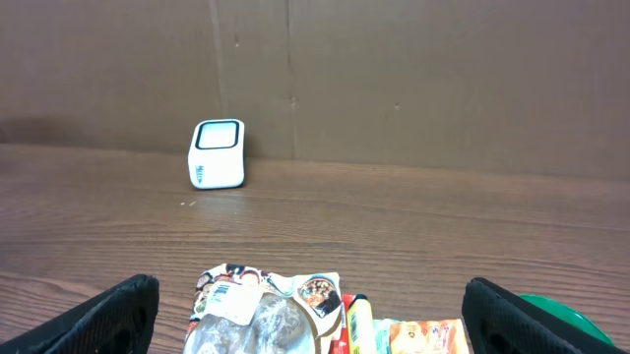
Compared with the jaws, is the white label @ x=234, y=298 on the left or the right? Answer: left
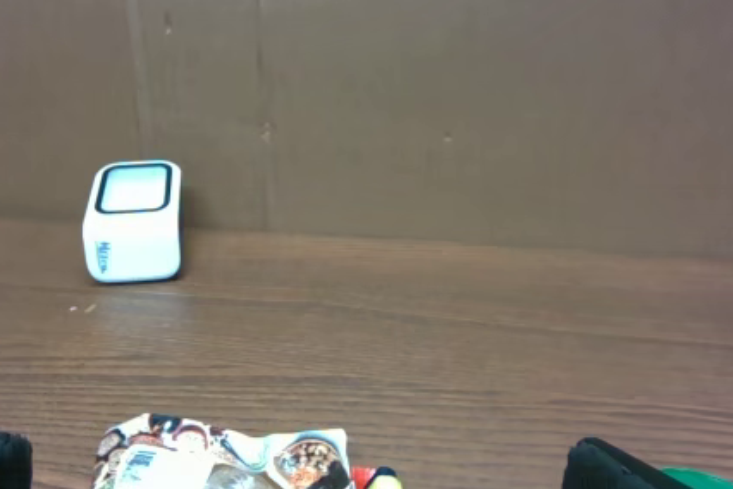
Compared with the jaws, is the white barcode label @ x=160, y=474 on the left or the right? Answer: left
